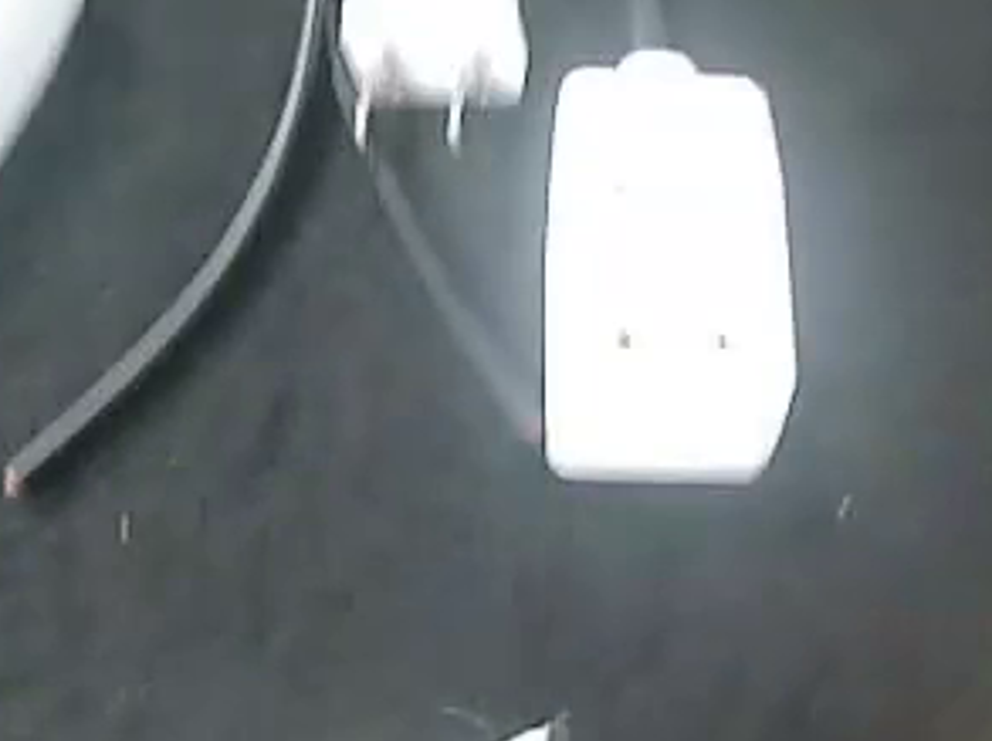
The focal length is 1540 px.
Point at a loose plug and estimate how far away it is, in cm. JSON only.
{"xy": [431, 21], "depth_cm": 21.0}
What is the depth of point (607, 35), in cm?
22.5
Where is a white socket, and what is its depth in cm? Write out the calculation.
Position in the image: (665, 275)
Edge pixels: (546, 267), (790, 267)
Span in the image = 790 - 546 = 244 px
Physical span ~ 3.0 cm
Distance = focal length * physical span / span in the image = 1540 * 3.0 / 244 = 18.9 cm
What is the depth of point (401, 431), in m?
0.203
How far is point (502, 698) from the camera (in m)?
0.192
